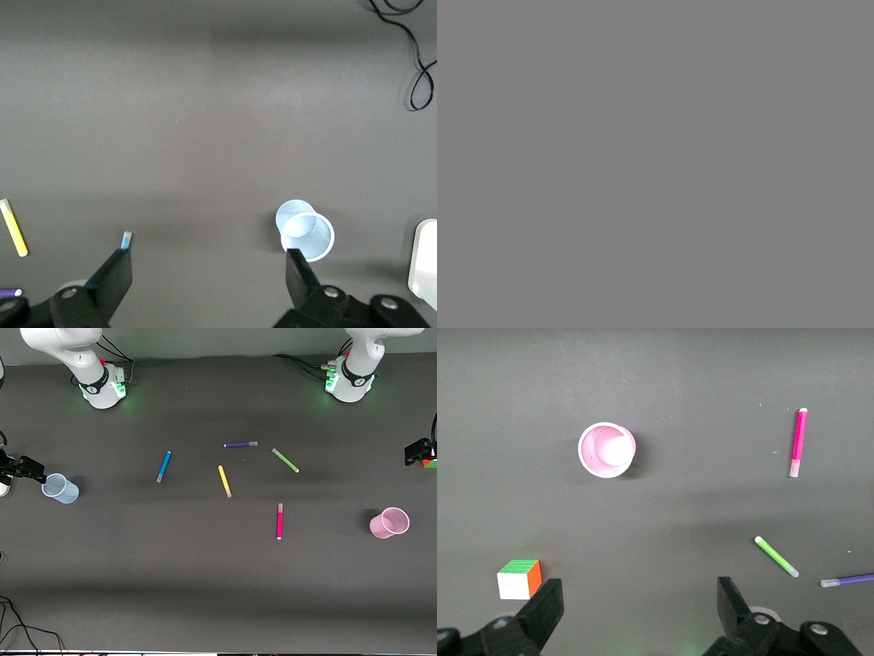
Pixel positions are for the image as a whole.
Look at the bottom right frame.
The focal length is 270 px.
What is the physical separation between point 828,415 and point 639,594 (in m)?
0.545

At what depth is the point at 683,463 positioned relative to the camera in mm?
534

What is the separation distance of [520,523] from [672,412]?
395mm

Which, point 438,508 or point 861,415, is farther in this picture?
point 438,508

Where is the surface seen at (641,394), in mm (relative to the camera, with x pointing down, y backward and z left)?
(-191, -502, 31)

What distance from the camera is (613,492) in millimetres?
548

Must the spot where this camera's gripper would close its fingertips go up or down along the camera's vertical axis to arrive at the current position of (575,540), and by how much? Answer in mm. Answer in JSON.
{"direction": "down", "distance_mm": 37}

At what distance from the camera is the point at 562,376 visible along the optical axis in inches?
19.46

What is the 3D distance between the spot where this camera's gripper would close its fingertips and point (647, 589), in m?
0.464

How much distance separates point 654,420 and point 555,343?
225 mm

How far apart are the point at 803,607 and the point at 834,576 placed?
0.323 ft

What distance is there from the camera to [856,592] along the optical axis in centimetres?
60.5

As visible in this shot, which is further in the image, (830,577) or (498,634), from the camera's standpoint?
(830,577)

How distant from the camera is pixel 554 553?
1.905ft

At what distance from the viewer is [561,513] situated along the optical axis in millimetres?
559

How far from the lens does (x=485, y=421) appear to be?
0.514 metres

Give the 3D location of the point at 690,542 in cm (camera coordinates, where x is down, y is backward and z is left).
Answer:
(10.2, -57.4, -7.0)

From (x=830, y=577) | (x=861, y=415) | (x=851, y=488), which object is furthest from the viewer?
(x=830, y=577)

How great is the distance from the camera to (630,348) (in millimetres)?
483

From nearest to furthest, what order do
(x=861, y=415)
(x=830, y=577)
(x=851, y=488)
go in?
(x=861, y=415), (x=851, y=488), (x=830, y=577)

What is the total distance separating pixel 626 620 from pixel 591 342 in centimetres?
59.3

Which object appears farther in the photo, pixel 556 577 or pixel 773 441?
pixel 556 577

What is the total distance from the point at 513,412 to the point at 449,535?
309 mm

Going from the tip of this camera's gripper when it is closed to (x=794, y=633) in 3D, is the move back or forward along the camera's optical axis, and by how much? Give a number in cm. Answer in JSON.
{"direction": "back", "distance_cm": 6.1}

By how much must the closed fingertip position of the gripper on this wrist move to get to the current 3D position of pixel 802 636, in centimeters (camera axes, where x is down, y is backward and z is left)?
(-1.0, 6.8, -6.3)

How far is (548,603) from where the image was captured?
132 millimetres

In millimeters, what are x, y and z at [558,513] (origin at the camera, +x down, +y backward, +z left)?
(38, -558, 209)
